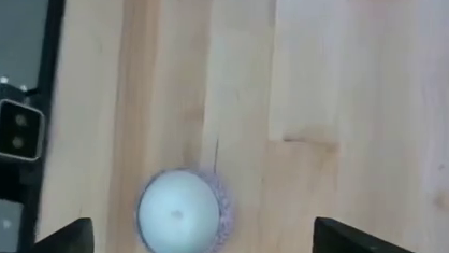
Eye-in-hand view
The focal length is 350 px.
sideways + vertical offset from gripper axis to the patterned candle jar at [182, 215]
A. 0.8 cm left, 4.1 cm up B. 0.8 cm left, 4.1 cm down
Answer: B
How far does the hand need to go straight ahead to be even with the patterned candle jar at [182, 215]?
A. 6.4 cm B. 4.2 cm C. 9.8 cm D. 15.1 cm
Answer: C
